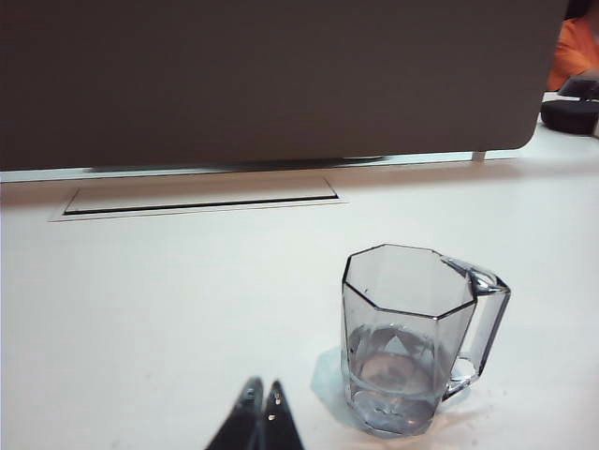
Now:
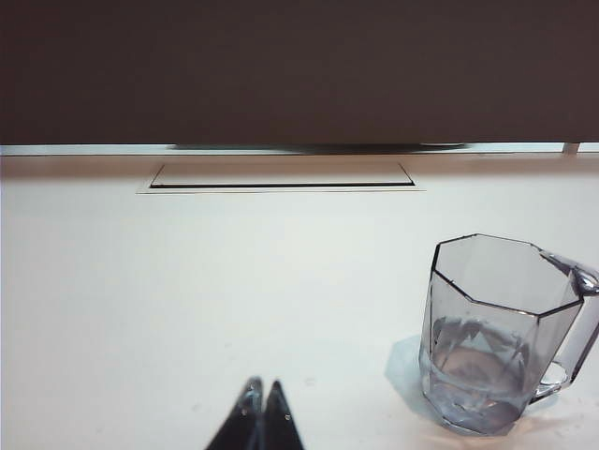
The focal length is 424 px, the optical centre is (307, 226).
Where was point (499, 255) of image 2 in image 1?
[406, 263]
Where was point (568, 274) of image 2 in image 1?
[465, 276]
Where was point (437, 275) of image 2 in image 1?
[347, 286]
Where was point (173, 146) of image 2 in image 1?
[88, 169]
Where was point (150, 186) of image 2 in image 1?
[63, 212]
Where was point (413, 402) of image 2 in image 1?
[337, 412]
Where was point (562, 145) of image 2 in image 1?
[471, 154]
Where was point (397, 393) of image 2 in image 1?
[322, 404]
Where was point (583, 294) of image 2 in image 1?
[477, 295]
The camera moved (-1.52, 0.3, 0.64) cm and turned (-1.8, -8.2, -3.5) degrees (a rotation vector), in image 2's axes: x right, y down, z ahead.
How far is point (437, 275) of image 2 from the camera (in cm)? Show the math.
Same point in image 1: (347, 286)
Lens distortion: small
Without the rotation = (347, 286) rotated by (1.8, 8.2, 3.5) degrees = (406, 278)
Disparity in x = 406 − 437 = -31 px
Pixels from centre = 406 − 307 = 99 px
Depth = (focal length × move right − pixels from centre × move ahead) / disparity = (424 × (-1.52) − 99 × 0.64) / (-31) = (-644.48 − 63.36) / (-31) = -707.84 / (-31) = 22.8 cm
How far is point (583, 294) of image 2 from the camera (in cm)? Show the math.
Same point in image 1: (477, 295)
Lens distortion: small
Without the rotation = (477, 295) rotated by (1.8, 8.2, 3.5) degrees = (547, 299)
Disparity in x = 547 − 583 = -36 px
Pixels from centre = 547 − 307 = 240 px
Depth = (focal length × move right − pixels from centre × move ahead) / disparity = (424 × (-1.52) − 240 × 0.64) / (-36) = (-644.48 − 153.6) / (-36) = -798.08 / (-36) = 22.2 cm
